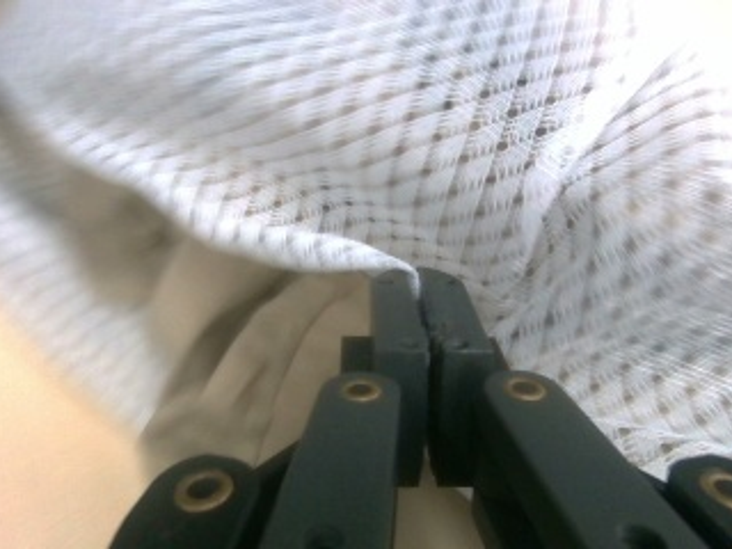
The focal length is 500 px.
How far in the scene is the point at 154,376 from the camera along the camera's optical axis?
0.552 feet

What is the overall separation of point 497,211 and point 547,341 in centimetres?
4.3

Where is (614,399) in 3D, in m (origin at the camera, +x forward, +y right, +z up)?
(0.142, 0.071, -0.036)

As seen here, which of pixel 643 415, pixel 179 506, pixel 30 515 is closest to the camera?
pixel 179 506

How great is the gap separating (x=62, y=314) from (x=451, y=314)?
14.4 centimetres

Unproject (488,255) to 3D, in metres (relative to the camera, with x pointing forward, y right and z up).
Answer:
(0.154, 0.038, 0.006)

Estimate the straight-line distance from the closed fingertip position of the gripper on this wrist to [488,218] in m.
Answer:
0.053

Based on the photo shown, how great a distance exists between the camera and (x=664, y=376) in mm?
142

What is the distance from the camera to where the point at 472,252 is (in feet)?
0.506

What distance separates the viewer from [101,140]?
155 millimetres

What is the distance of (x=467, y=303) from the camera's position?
0.094 metres

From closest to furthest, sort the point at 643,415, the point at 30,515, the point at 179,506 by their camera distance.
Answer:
the point at 179,506, the point at 643,415, the point at 30,515

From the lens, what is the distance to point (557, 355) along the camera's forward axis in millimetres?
150

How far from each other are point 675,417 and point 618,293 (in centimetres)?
3.7

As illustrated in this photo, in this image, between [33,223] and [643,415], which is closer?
[643,415]

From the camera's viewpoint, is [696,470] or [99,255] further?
[99,255]

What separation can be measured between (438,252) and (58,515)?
0.150 m

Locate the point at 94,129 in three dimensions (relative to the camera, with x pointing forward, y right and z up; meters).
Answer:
(0.156, -0.086, 0.046)

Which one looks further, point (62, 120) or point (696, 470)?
point (62, 120)

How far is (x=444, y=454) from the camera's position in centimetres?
8.1

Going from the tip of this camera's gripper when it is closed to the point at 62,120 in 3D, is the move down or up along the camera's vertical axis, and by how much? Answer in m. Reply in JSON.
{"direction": "up", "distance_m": 0.056}

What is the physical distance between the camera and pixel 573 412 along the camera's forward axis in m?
0.065

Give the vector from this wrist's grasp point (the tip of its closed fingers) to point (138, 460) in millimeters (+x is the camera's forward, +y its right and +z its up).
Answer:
(56, -86, -57)

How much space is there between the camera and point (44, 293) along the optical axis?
0.556ft

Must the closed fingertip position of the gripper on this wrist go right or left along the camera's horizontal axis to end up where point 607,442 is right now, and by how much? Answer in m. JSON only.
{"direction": "right", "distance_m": 0.020}

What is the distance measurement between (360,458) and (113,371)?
0.460 feet
